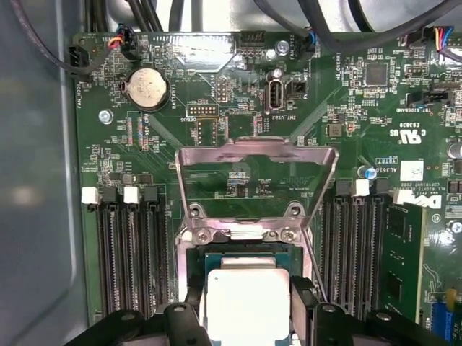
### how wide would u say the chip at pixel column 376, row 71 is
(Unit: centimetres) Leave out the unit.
1.2

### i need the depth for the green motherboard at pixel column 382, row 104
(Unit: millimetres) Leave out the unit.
157

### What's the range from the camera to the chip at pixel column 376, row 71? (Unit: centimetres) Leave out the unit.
15.5

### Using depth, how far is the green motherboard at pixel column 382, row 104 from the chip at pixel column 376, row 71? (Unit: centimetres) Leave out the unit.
1.8

